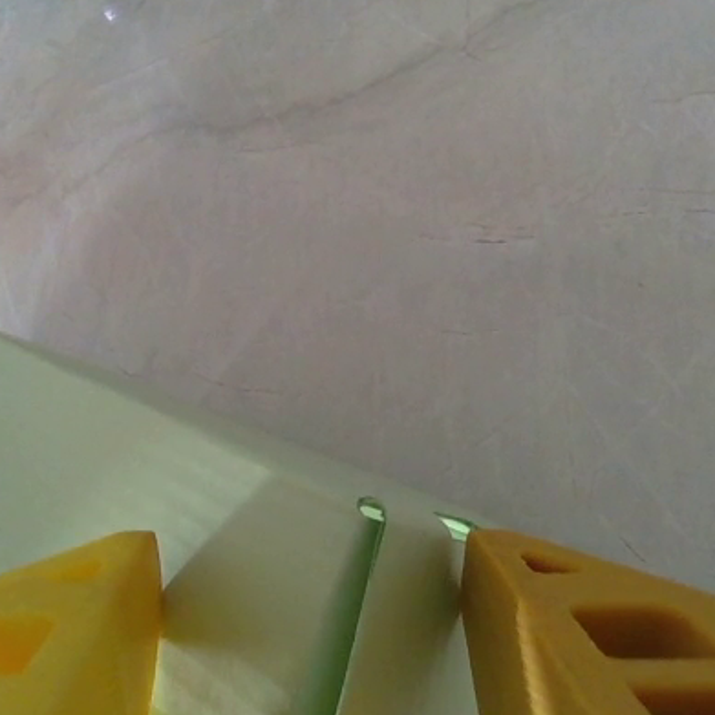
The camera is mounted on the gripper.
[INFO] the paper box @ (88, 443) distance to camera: 12.0 centimeters
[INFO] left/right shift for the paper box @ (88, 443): left by 3.7 centimeters
